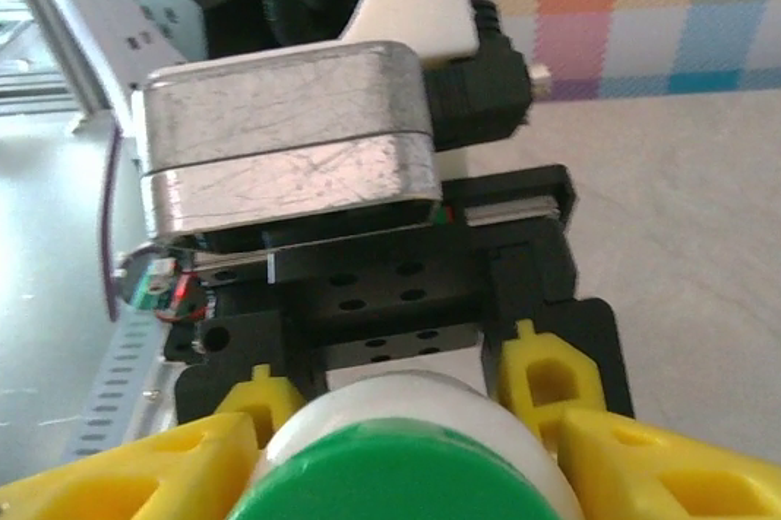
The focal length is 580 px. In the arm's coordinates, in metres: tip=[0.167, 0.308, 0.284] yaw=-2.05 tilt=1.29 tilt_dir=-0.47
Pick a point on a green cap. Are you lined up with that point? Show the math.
Green cap: pixel (402, 517)
Where the gripper would land if it went straight down: (404, 443)
Error right in the picture ~ 0.000 m
Error up in the picture ~ -0.022 m
Picture right, in the arm's axes = (cos(yaw), sin(yaw)) = (cos(-2.05), sin(-2.05)) = (-0.461, -0.887)
Picture up, in the arm's axes = (-sin(yaw), cos(yaw)) = (0.887, -0.461)
Move = error right * picture right + error up * picture up = 0.000 * (-0.461, -0.887) + (-0.022) * (0.887, -0.461) = (-0.020, 0.010) m
New position = tip + move = (0.167, 0.308) + (-0.020, 0.010) = (0.147, 0.318) m
Distance to move = sqrt((-0.020)**2 + 0.010**2) = 0.022 m
Lined up (within 0.02 m)? 0.022 >= 0.02, so no
